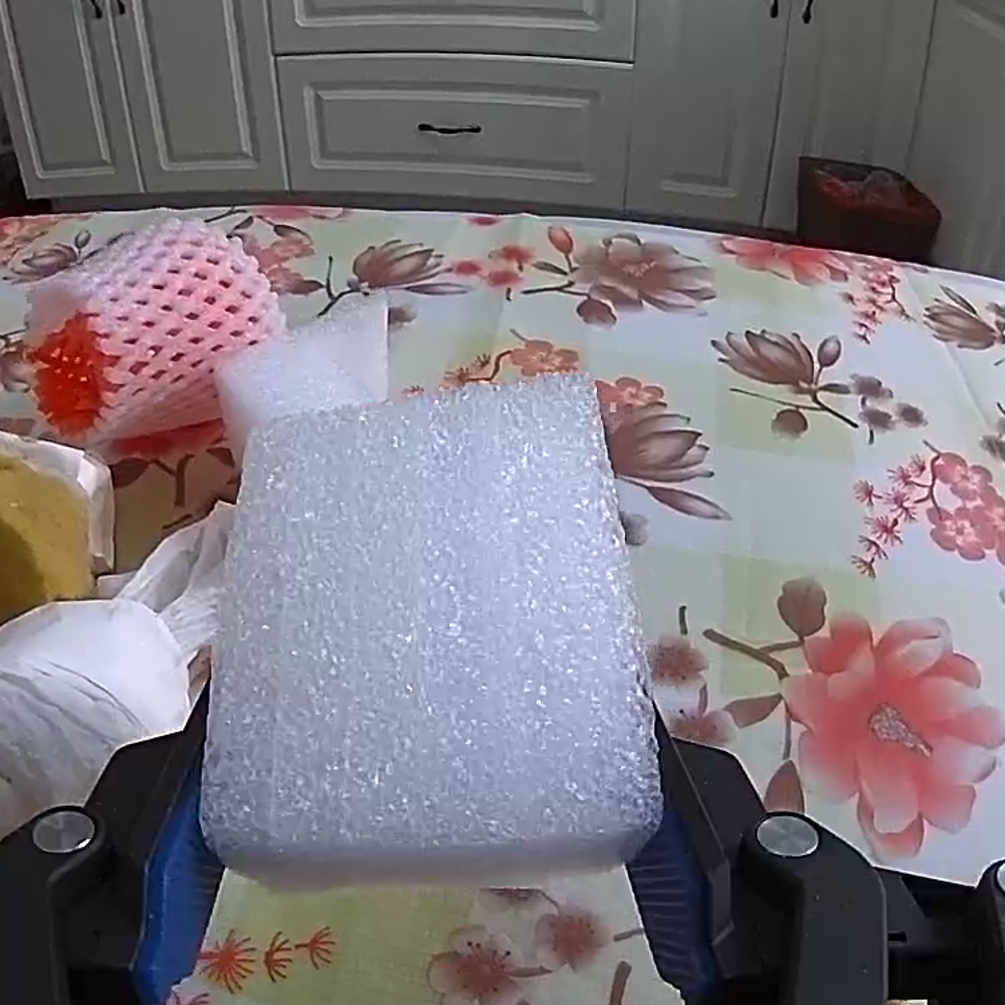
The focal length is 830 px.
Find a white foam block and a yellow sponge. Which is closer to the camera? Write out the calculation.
White foam block: at (428, 699), depth ≈ 9.3 cm
Yellow sponge: at (4, 523), depth ≈ 19.7 cm
Compare the depths: 9.3 < 19.7
Answer: white foam block
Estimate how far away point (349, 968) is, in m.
0.173
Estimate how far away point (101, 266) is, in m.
0.250
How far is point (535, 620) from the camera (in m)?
0.097
